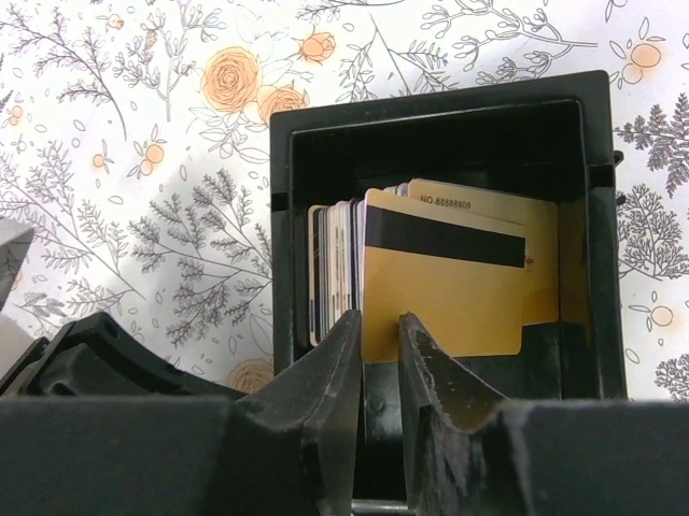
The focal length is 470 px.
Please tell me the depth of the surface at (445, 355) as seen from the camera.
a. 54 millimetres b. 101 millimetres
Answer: b
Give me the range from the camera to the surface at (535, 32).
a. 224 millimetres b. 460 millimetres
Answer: a
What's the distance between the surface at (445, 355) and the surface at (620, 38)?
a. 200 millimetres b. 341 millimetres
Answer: a
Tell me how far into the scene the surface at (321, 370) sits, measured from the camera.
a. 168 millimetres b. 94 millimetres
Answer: b
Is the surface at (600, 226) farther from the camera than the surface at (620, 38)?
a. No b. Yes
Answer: a
